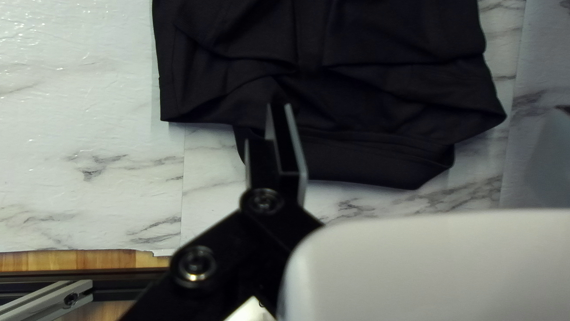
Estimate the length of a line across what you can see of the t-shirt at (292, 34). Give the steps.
True size ~ 27.7 cm
Edge pixels: (154, 34), (483, 34)
Apparent size = 483 - 154 = 329 px
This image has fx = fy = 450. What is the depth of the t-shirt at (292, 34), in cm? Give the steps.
Depth = focal length * true size / apparent size = 450 * 27.7 / 329 = 37.9 cm
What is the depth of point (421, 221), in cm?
7.9
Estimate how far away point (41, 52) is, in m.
0.36
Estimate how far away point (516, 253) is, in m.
0.07
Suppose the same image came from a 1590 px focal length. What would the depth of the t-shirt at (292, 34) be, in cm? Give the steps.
Depth = focal length * true size / apparent size = 1590 * 27.7 / 329 = 133.9 cm
